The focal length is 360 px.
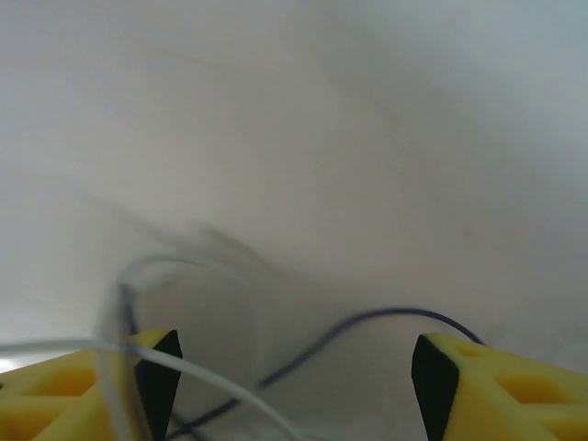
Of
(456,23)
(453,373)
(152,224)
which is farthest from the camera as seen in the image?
(456,23)

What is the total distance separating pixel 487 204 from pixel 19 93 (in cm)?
14.8

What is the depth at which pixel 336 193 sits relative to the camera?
0.374 ft

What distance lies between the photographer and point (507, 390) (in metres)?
0.071

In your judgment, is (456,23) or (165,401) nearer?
(165,401)

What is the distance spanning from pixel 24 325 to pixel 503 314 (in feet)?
0.477

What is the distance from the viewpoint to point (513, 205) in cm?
12.5

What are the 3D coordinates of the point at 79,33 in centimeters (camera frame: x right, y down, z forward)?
(-6.2, -5.4, 10.4)

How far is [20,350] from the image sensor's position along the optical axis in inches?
3.73

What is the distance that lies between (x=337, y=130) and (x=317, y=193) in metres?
0.022

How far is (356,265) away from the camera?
4.47 inches

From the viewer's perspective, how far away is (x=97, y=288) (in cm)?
9.9

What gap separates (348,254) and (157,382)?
2.49 inches

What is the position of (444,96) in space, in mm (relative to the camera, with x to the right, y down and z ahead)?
(52, -43, 124)

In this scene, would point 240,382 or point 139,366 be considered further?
point 240,382

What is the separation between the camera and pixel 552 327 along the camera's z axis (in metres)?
0.125

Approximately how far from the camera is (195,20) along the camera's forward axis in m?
0.110
